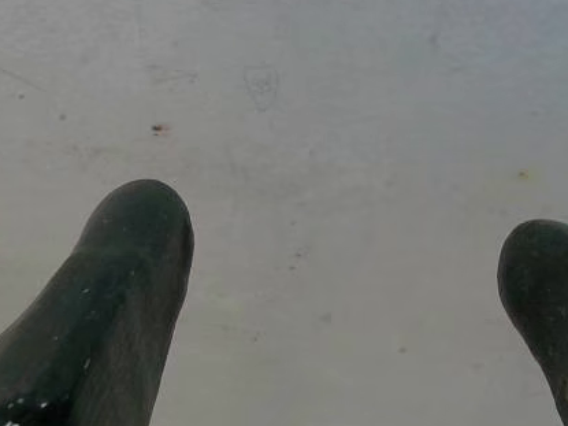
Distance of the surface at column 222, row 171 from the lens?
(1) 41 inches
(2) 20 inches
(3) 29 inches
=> (2)
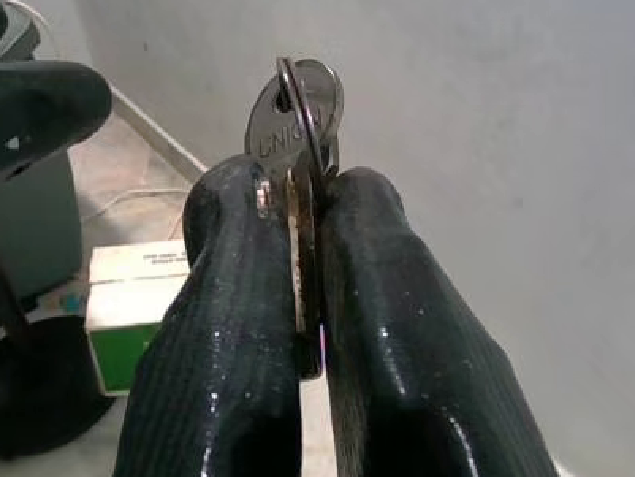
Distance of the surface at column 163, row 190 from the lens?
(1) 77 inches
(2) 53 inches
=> (2)
